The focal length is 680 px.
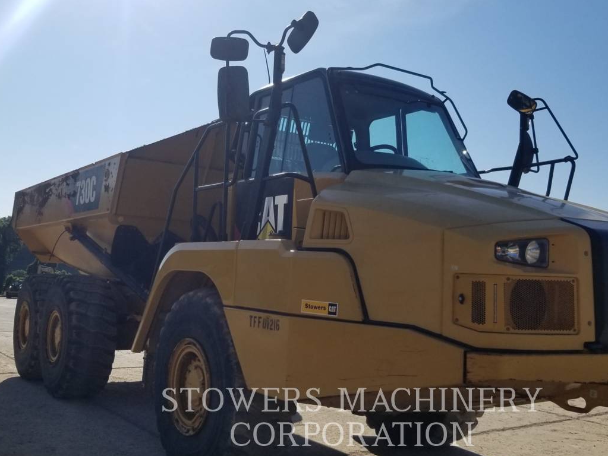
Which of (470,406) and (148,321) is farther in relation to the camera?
(148,321)

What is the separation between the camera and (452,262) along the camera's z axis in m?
3.17

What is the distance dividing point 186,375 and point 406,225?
2125 mm

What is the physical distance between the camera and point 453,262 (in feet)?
10.4

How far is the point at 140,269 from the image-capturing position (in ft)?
23.6

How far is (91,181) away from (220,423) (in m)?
4.36

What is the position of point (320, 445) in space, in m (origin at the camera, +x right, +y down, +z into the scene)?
(0.14, 1.79, 5.57)

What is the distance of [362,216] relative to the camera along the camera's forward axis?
11.7 feet

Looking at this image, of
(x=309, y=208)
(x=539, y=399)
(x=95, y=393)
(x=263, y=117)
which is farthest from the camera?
(x=95, y=393)

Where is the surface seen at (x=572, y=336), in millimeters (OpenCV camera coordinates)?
(1249, 505, 3113)

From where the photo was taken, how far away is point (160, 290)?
512 cm

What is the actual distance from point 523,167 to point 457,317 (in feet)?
7.13

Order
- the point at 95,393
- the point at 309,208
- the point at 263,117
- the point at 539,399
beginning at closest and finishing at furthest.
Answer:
1. the point at 539,399
2. the point at 309,208
3. the point at 263,117
4. the point at 95,393

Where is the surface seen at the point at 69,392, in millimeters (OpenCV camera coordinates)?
(-2316, 1625, 6809)

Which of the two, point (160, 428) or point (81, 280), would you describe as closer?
point (160, 428)

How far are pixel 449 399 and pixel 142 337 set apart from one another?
2.86 m

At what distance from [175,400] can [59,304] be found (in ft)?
9.77

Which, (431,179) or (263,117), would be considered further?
(263,117)

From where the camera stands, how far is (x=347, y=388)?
11.3 feet

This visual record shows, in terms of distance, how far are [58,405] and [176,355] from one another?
265 cm

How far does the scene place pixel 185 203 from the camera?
6915mm

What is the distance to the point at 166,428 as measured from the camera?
4.66 metres

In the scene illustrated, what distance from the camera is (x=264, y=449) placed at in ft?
13.4
